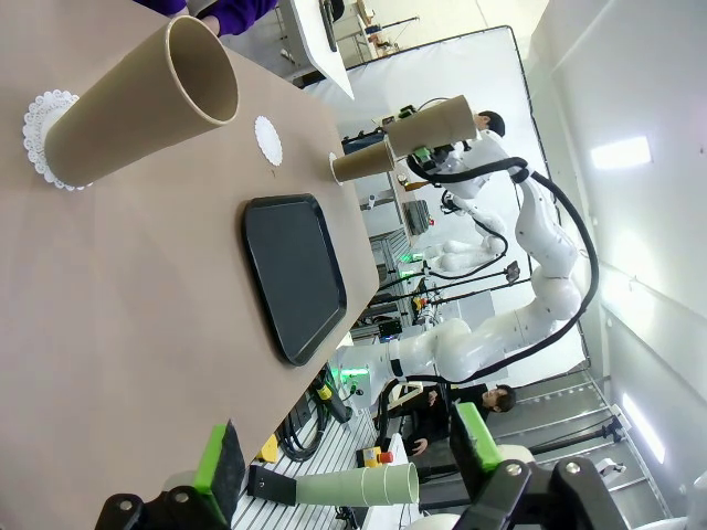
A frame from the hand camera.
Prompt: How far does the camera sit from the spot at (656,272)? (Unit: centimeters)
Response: 253.3 cm

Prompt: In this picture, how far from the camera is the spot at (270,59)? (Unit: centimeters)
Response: 268.6 cm

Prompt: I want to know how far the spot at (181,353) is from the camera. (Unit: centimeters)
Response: 37.0 cm

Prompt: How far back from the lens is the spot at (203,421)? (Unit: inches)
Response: 14.7 in

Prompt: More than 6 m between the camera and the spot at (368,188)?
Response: no

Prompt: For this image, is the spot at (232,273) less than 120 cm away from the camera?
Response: yes

